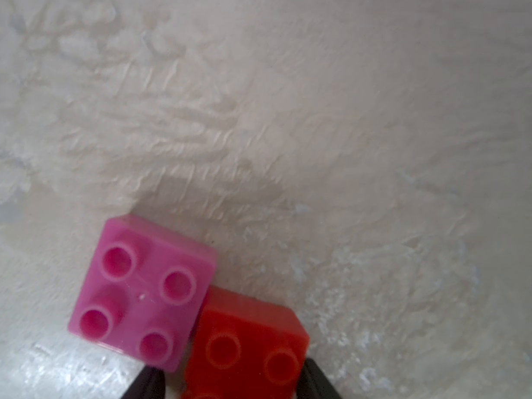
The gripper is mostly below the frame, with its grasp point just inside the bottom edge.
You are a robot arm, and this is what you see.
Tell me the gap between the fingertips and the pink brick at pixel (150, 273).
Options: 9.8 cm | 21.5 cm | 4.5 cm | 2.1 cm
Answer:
4.5 cm
